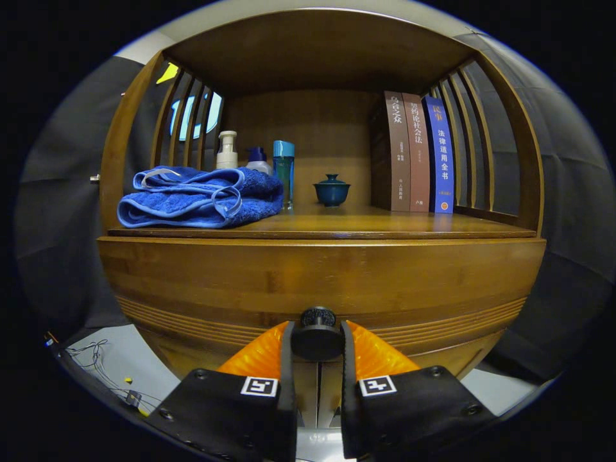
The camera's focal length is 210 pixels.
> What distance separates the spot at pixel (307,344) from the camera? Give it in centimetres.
Somewhere near 11.4 cm.
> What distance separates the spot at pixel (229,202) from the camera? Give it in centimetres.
Somewhere near 17.2 cm.
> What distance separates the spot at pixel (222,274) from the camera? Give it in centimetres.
Somewhere near 14.7 cm.
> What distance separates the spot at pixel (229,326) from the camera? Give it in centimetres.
Somewhere near 15.2 cm.
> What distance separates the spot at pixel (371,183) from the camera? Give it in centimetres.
Somewhere near 46.1 cm.
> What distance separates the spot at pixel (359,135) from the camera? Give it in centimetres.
Somewhere near 45.1 cm.
